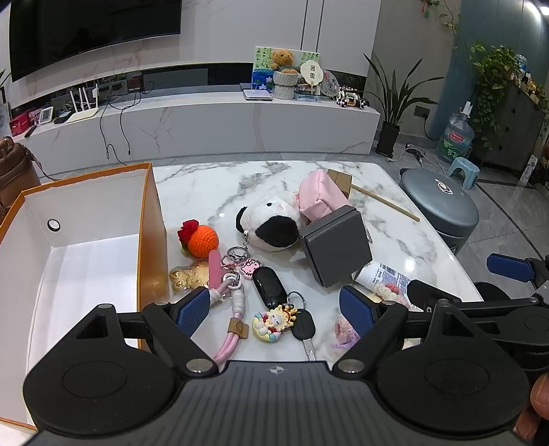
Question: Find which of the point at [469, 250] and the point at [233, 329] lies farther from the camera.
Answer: the point at [469, 250]

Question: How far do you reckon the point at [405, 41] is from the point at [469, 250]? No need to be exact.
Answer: 1.44 m

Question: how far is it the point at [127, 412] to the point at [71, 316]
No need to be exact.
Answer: 0.30 m

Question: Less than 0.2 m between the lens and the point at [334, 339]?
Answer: no

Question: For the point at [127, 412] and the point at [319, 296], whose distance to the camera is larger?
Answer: the point at [319, 296]

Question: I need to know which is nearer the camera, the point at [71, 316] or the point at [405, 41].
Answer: the point at [71, 316]

